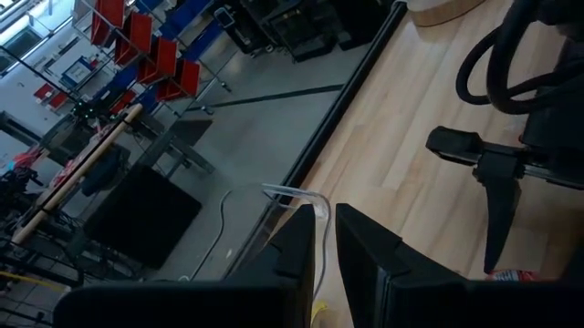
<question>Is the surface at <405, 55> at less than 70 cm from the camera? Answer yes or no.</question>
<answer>Yes.</answer>
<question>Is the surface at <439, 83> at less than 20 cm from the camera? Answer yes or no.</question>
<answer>No.</answer>
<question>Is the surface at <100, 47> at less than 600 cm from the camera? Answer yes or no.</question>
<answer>Yes.</answer>
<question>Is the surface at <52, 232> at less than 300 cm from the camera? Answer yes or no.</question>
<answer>Yes.</answer>
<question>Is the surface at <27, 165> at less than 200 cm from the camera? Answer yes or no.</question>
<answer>No.</answer>
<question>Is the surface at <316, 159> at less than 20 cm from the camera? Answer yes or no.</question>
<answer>No.</answer>
